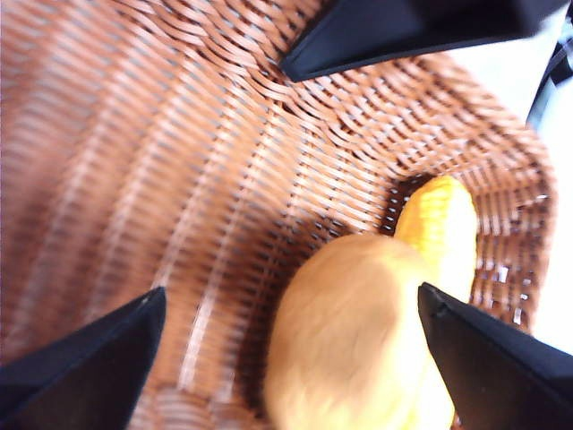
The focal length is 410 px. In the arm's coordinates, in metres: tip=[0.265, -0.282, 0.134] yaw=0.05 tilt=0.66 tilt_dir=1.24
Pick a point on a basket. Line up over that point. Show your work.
Basket: at (167, 161)
Going straight down, the gripper lands at: (255, 305)
Offset right in the picture ≈ -0.044 m
Offset up in the picture ≈ 0.062 m
Picture right, in the arm's axes = (cos(yaw), sin(yaw)) = (cos(0.05), sin(0.05)) = (0.999, 0.050)
Picture up, in the arm's axes = (-sin(yaw), cos(yaw)) = (-0.050, 0.999)
Move = offset right × picture right + offset up × picture up = -0.044 × (0.999, 0.050) + 0.062 × (-0.050, 0.999) = (-0.047, 0.060) m
New position = tip + move = (0.265, -0.282) + (-0.047, 0.060) = (0.218, -0.222) m
Length of the move = √((-0.047)² + 0.060²) = 0.076 m
Lined up to begin with (within 0.02 m)? 0.076 ≥ 0.02, so no
